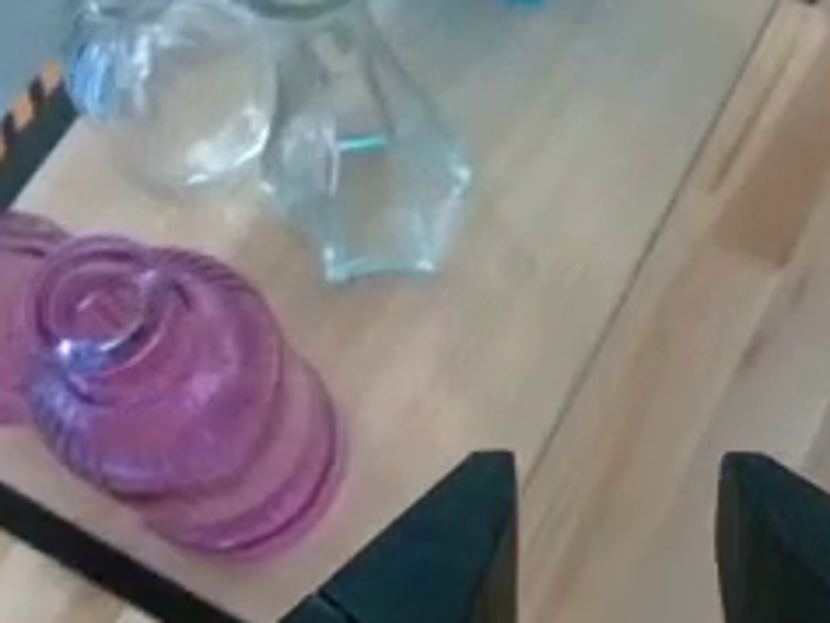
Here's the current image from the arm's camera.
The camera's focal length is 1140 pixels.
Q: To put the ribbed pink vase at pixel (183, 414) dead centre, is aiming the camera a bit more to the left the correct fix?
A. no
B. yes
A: B. yes
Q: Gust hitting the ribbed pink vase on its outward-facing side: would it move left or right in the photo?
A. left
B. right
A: B. right
